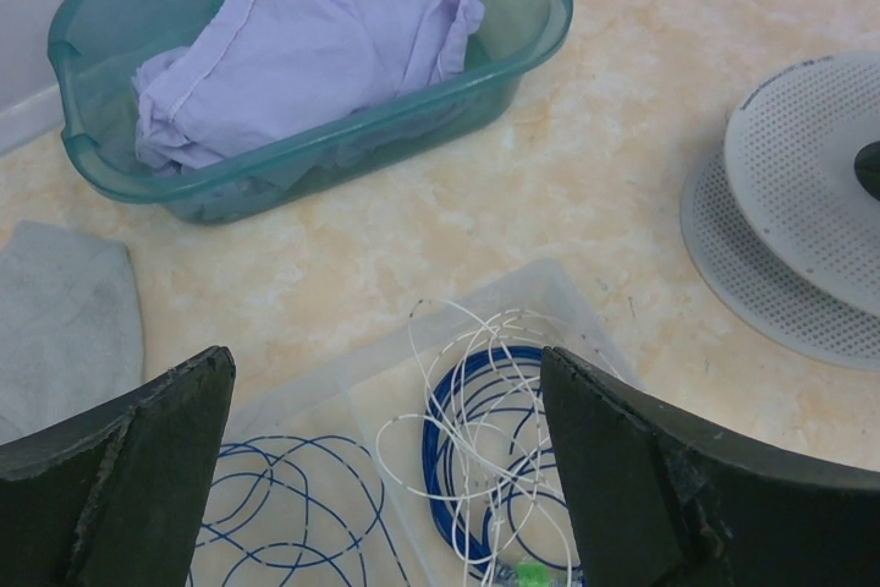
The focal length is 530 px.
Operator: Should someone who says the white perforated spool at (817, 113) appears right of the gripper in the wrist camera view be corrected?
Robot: no
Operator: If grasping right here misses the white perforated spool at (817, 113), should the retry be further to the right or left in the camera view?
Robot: right
